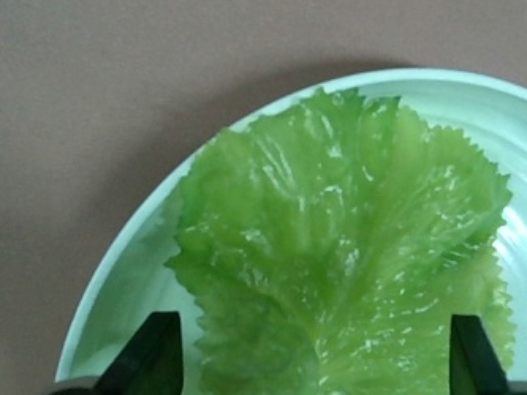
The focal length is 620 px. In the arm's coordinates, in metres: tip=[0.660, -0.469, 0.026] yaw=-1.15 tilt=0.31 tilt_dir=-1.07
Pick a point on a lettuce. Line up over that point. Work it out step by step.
Lettuce: pixel (339, 221)
Where the gripper would land: (314, 361)
Offset right in the picture ≈ 0.002 m
Offset up in the picture ≈ 0.042 m
Picture right, in the arm's axes = (cos(yaw), sin(yaw)) = (cos(-1.15), sin(-1.15)) = (0.408, -0.913)
Picture up, in the arm's axes = (-sin(yaw), cos(yaw)) = (0.913, 0.408)
Move = offset right × picture right + offset up × picture up = 0.002 × (0.408, -0.913) + 0.042 × (0.913, 0.408) = (0.039, 0.015) m
Goal = tip + move = (0.660, -0.469) + (0.039, 0.015) = (0.699, -0.454) m
Length of the move = √(0.039² + 0.015²) = 0.042 m
Lined up before the move (within 0.02 m)? 0.042 ≥ 0.02, so no
